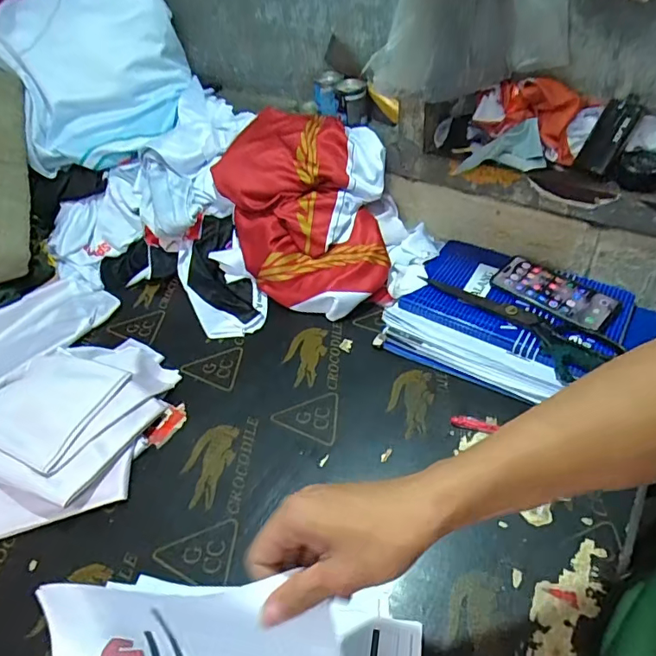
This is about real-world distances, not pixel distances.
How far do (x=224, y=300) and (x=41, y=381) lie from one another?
0.272 m

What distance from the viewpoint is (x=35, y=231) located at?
2.775ft

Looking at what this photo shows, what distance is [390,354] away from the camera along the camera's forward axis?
2.235 feet

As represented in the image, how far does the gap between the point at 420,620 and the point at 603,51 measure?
2.202ft

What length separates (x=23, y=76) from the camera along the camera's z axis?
0.818 m

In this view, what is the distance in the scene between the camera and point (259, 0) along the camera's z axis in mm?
747

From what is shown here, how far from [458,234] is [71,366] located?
1.995 ft

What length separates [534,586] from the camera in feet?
1.480

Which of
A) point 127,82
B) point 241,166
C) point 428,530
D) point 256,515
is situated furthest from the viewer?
point 127,82

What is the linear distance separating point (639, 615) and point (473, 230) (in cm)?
59.2

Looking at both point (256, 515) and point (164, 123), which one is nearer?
point (256, 515)

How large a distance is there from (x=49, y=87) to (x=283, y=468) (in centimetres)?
74.1

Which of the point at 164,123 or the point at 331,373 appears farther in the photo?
the point at 164,123

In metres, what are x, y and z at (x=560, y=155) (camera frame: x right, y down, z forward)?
(0.321, -0.237, 0.659)

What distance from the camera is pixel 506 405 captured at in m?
0.596

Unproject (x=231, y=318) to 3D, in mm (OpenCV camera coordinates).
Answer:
(-146, -14, 744)

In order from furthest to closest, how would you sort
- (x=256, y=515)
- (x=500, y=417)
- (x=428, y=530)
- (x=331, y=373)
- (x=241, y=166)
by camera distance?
(x=241, y=166) → (x=331, y=373) → (x=500, y=417) → (x=256, y=515) → (x=428, y=530)

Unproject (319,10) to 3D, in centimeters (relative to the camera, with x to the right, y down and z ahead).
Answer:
(-1.1, -45.6, 70.3)

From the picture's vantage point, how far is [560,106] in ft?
2.075

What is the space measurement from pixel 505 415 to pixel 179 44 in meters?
0.835

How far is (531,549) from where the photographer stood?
18.73 inches

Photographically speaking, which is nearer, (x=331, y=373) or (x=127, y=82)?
(x=331, y=373)

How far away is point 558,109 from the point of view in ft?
2.080
